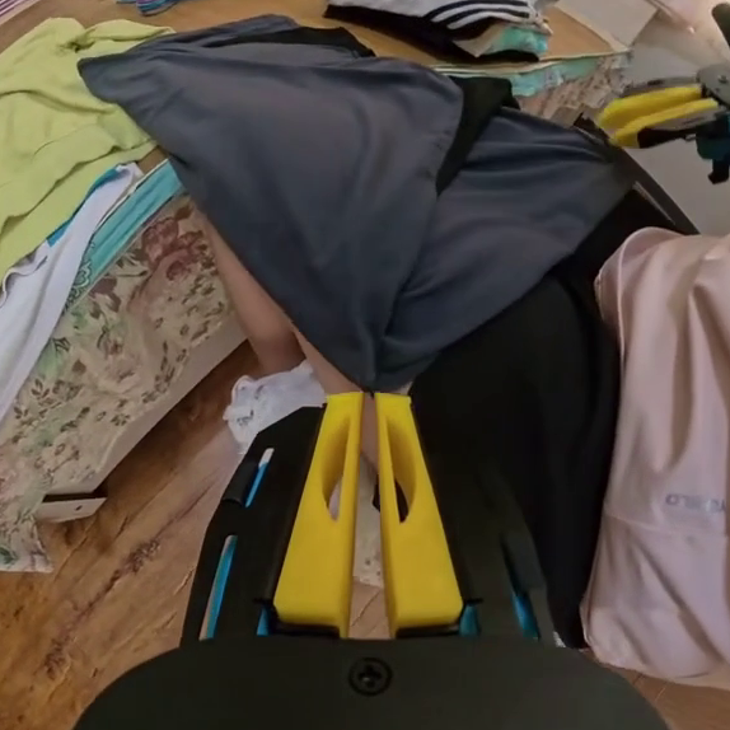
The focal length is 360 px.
(1) In this photo, does the surface at (569, 141) lie less than 4.8 inches from the point the shot was taken from?
Solution: no
(2) In this photo, does the surface at (492, 604) lie less than 3.8 inches from the point the shot was taken from?
Solution: yes
(3) In this photo, does the surface at (435, 607) lie less than 1 inch from the point the shot was taken from?
Solution: no
(4) In this photo, does the surface at (291, 359) lie less than 31 inches from the point the shot was taken from?
Solution: yes
(5) In this photo, does the surface at (499, 324) lie less than 20 inches from the point the shot was taken from?
Solution: yes
(6) In this photo, does the surface at (305, 585) lie less than 1.7 inches from the point the shot was taken from?
Solution: no
